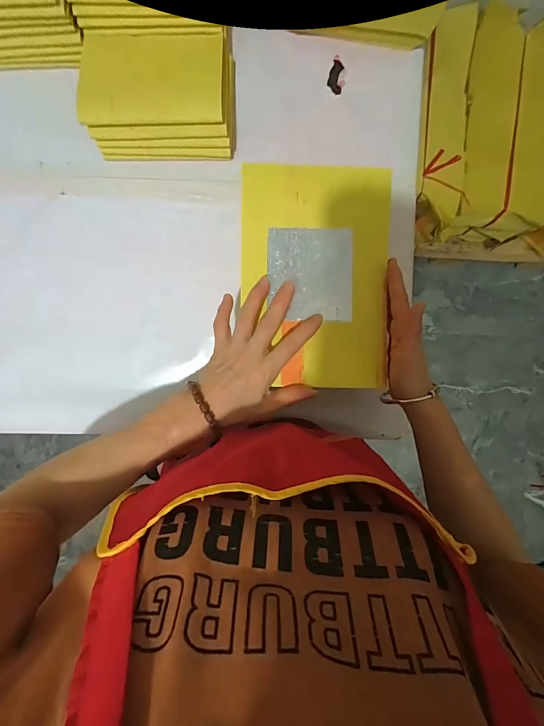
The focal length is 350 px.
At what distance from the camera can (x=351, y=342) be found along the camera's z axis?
0.36 metres

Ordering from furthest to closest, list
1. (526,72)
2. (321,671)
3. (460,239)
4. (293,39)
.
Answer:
1. (460,239)
2. (526,72)
3. (293,39)
4. (321,671)

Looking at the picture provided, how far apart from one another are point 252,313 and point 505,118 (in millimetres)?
968

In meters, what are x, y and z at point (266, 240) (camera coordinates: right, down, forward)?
(-0.006, -0.128, 0.362)

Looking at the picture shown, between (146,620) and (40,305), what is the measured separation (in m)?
0.45

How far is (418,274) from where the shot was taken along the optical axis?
4.319 ft

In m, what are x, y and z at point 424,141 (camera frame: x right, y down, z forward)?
(0.389, -0.564, 0.889)

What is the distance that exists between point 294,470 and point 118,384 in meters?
0.38

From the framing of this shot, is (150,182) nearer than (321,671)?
No

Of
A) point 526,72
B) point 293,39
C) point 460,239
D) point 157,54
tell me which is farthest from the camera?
point 460,239

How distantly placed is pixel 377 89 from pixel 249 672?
1.851ft

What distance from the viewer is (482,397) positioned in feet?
4.58

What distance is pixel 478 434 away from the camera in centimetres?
141.3

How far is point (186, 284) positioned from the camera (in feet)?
1.63

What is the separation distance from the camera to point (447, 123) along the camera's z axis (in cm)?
88.4

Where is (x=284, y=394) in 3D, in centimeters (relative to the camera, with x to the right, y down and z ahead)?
(1.3, 3.1, 34.9)

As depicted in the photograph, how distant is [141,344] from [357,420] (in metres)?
0.33

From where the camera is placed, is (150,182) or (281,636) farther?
(150,182)

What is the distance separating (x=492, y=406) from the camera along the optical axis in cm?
138.6

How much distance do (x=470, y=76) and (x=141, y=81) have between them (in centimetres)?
91.2

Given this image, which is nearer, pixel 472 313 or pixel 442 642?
pixel 442 642

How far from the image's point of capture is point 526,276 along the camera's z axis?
135.2 centimetres

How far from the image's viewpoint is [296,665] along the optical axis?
141mm
